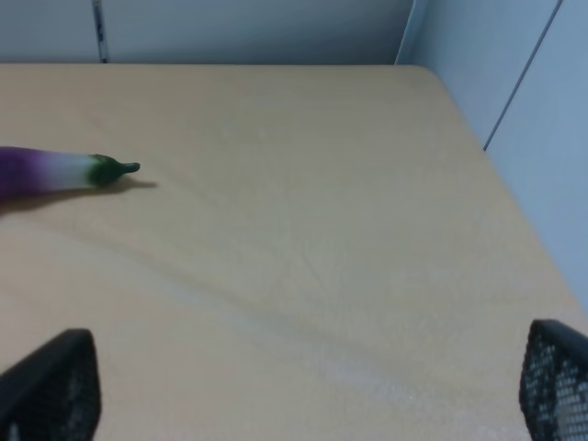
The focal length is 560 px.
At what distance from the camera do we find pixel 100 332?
419 mm

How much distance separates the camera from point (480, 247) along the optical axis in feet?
1.690

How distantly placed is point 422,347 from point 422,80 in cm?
38.5

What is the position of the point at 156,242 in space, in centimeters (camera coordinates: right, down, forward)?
(-12.0, 1.8, 48.4)

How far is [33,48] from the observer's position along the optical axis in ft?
2.177

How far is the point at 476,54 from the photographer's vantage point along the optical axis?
2.094ft

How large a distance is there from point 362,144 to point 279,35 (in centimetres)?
23.1

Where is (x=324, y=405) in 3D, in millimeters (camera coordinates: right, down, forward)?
(20, 131, 398)

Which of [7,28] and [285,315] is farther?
[7,28]

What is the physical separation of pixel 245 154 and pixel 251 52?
0.233 m

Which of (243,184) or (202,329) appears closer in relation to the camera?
(202,329)

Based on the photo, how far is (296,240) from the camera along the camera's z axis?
0.500m

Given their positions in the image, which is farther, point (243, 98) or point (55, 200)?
point (243, 98)

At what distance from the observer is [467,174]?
58.4 cm

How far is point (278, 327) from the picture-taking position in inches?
17.20

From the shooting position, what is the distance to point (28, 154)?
48.1 cm

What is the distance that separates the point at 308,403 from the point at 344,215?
190 millimetres

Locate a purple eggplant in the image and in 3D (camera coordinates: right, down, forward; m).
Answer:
(55,171), at (-0.207, -0.043, 0.486)
